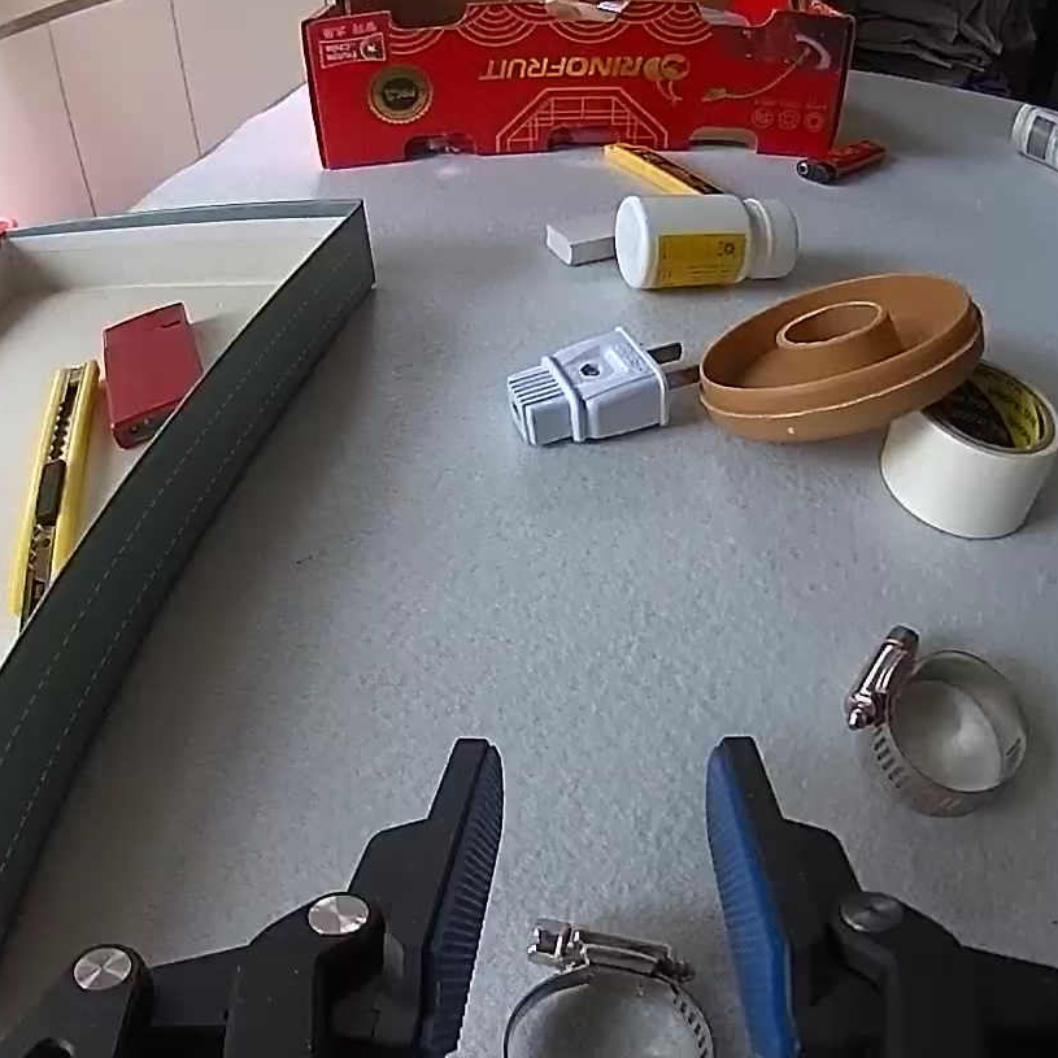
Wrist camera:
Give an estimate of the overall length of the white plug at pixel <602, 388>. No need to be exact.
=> About 47 mm.
